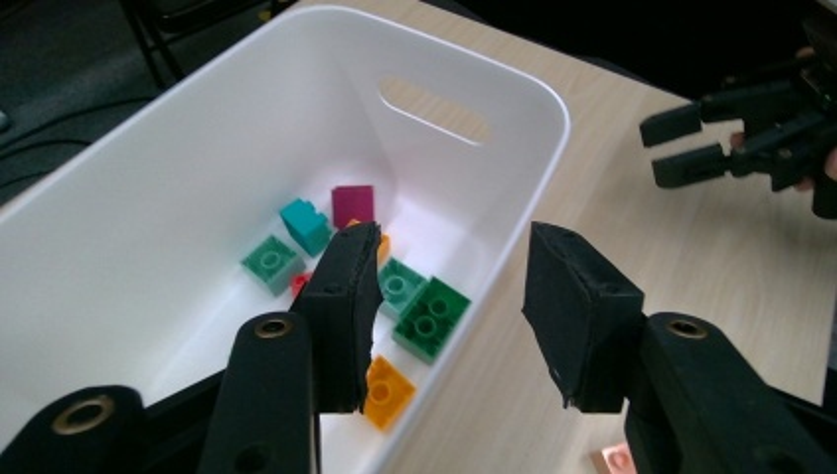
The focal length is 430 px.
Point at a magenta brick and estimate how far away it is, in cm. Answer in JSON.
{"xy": [352, 206], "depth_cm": 32.2}
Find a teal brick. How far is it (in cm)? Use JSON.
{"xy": [304, 226], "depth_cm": 30.4}
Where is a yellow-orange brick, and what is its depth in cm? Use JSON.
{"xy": [387, 392], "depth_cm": 25.7}
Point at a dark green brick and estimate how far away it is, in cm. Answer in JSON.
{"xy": [431, 318], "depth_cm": 27.6}
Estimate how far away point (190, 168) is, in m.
0.242
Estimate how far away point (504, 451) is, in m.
0.261
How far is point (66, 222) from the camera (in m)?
0.194
